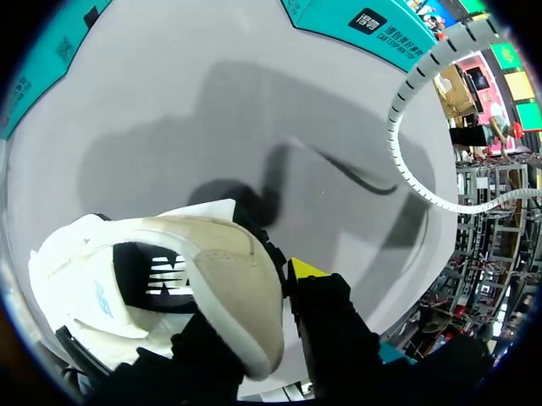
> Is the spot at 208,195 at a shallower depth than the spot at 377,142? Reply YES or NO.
YES.
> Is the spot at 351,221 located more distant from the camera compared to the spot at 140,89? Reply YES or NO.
YES.
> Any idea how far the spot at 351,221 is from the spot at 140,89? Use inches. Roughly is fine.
12
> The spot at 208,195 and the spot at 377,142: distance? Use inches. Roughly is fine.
9
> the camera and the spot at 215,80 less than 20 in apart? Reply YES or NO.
YES.
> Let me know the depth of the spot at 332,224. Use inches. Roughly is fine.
8
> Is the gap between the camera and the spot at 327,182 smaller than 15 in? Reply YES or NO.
YES.
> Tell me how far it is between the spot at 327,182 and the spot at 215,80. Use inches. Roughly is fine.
7
